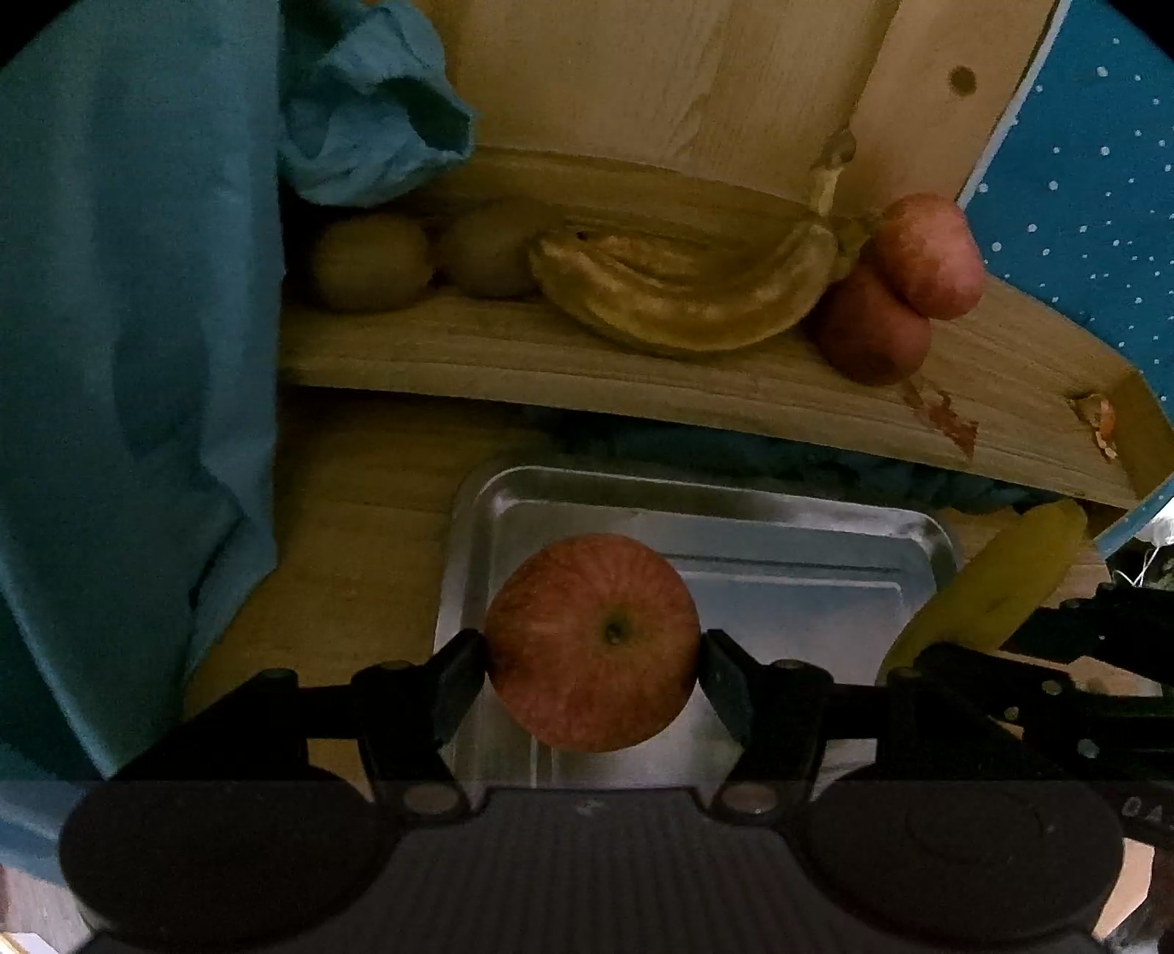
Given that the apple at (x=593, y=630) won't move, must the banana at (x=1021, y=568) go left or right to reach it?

Left

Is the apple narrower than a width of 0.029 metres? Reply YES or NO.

NO

